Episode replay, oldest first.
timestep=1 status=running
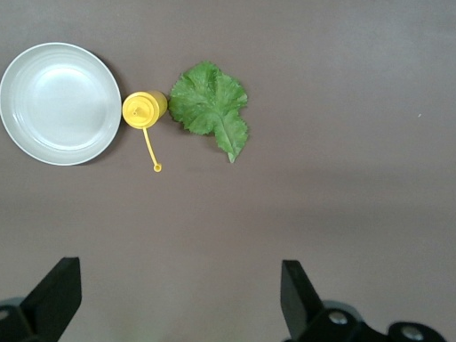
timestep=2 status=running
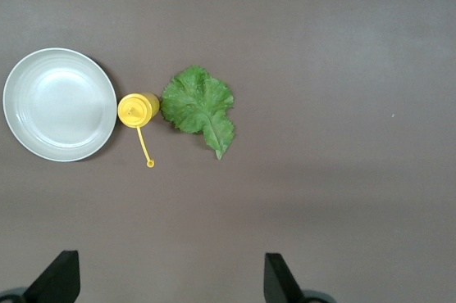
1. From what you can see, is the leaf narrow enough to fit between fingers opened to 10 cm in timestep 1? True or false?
False
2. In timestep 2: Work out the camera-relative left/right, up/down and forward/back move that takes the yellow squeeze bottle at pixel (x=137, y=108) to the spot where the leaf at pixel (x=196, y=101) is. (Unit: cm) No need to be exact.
8 cm to the right, 3 cm up, 14 cm forward
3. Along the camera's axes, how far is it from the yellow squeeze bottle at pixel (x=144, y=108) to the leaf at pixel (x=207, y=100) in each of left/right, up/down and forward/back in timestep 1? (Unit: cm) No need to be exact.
8 cm to the right, 3 cm up, 14 cm forward
